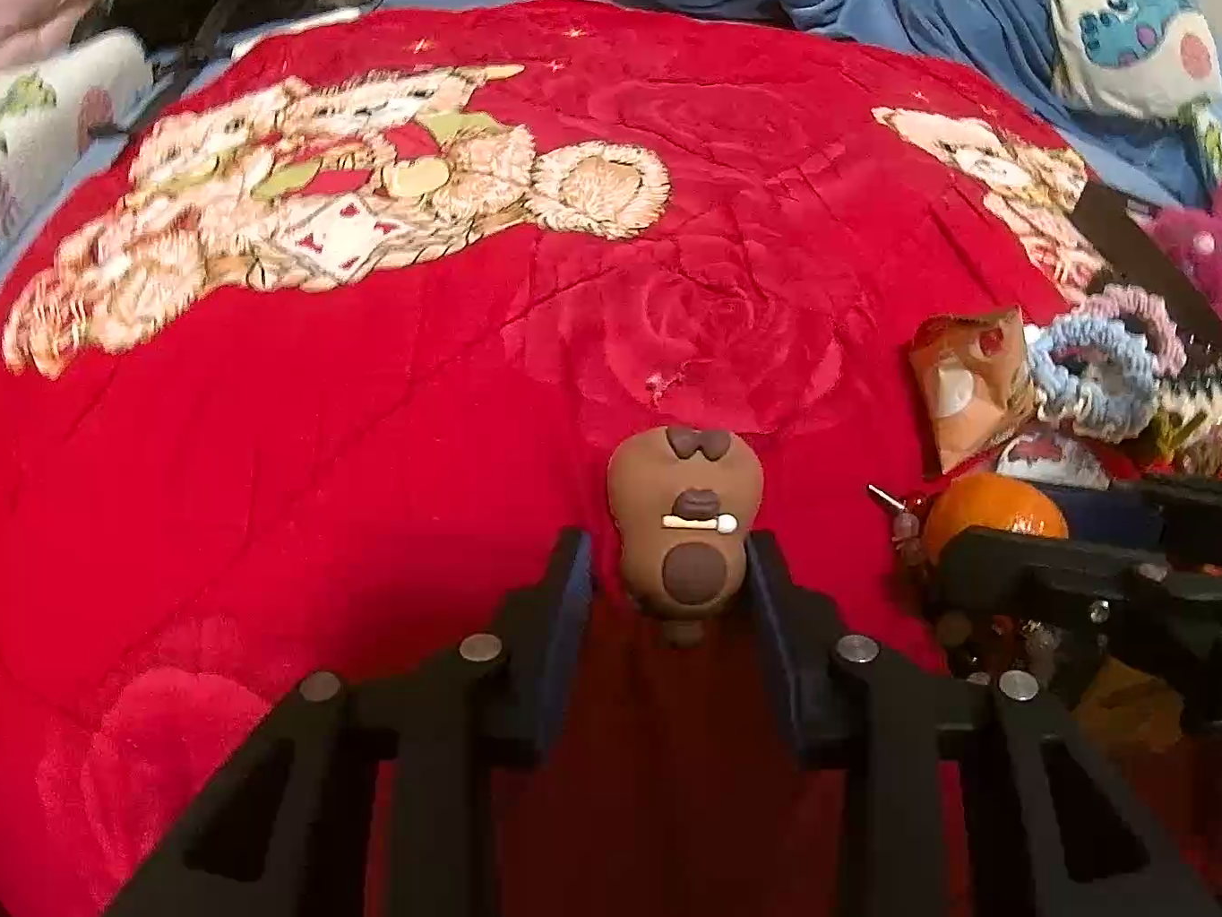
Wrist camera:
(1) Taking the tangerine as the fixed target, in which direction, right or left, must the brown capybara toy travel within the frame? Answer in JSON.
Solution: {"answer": "right"}
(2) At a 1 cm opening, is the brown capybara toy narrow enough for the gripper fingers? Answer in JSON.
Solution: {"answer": false}
